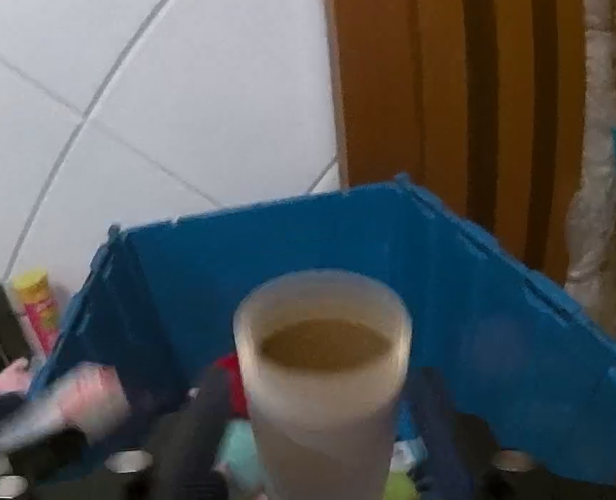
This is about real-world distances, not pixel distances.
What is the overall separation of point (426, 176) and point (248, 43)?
370mm

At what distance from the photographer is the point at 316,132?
2.506 feet

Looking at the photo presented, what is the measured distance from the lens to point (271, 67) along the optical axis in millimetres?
702

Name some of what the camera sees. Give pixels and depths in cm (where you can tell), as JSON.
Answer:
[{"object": "cardboard tube", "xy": [324, 415]}, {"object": "container", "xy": [544, 316], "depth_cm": 29.1}]

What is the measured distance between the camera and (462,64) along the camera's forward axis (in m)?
0.608

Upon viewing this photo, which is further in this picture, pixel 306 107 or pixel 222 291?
pixel 306 107

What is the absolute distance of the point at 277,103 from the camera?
28.67 inches

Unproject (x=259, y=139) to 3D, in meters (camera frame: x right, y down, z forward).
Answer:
(-0.086, -0.194, 0.748)

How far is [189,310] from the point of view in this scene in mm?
596

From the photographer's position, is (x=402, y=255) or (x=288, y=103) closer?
(x=402, y=255)

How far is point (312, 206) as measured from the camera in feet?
1.900

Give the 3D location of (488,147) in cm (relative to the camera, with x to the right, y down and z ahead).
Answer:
(30.5, -17.6, 68.4)

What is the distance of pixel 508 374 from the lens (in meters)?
0.341

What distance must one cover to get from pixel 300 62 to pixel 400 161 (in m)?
0.243

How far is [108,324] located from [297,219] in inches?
11.09

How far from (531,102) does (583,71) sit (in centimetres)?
14.8

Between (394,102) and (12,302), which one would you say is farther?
(12,302)

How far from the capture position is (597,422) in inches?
9.08
